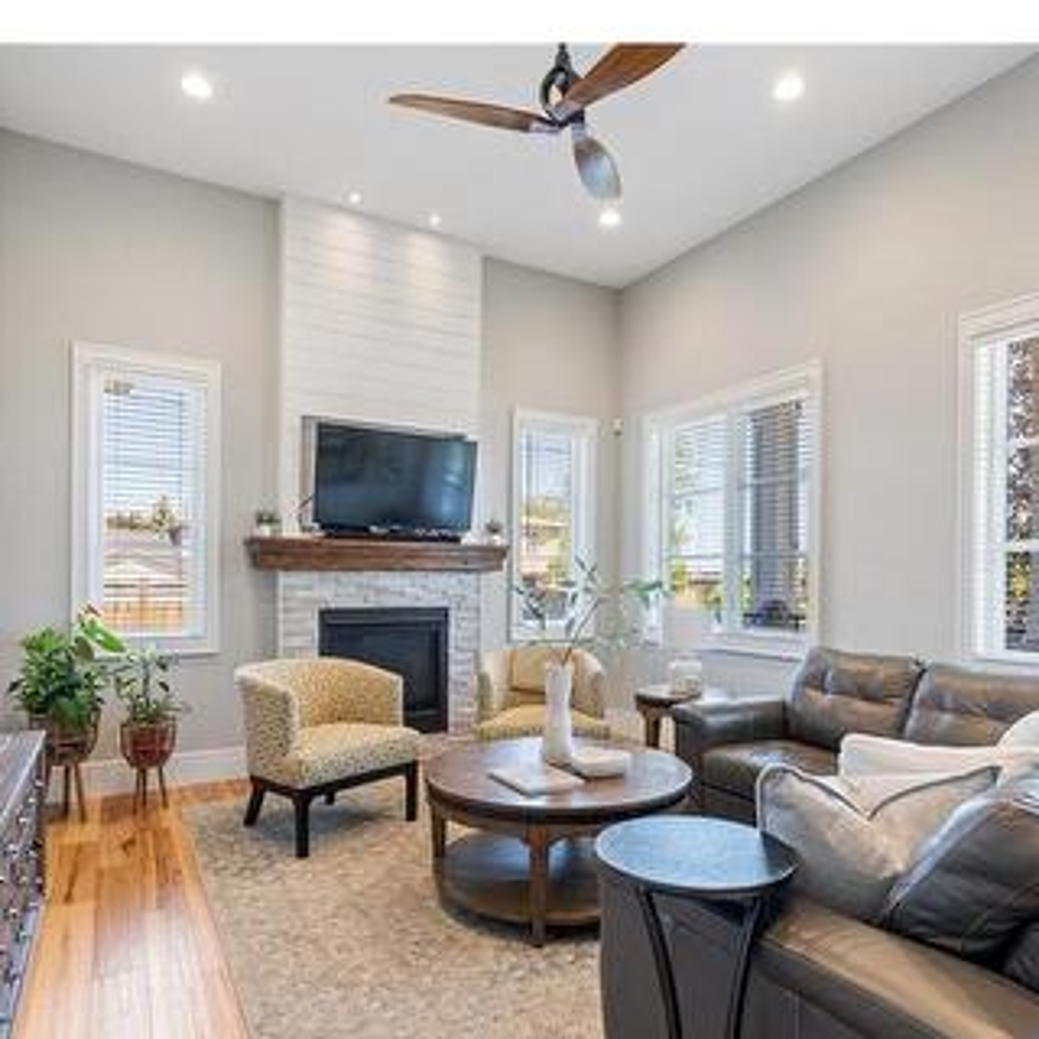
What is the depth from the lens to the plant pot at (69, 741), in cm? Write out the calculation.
Edge pixels: (30, 723), (98, 723)
True size parallel to the image plane ≈ 32.7 cm
Apparent size = 98 − 30 = 68 px
Focal length ≈ 800 px
Depth = focal length × true size / apparent size = 800 × 32.7 / 68 = 384.7 cm
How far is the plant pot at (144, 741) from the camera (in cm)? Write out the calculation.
Edge pixels: (119, 744), (175, 744)
True size parallel to the image plane ≈ 29.0 cm
Apparent size = 175 − 119 = 56 px
Depth = focal length × true size / apparent size = 800 × 29.0 / 56 = 414.3 cm
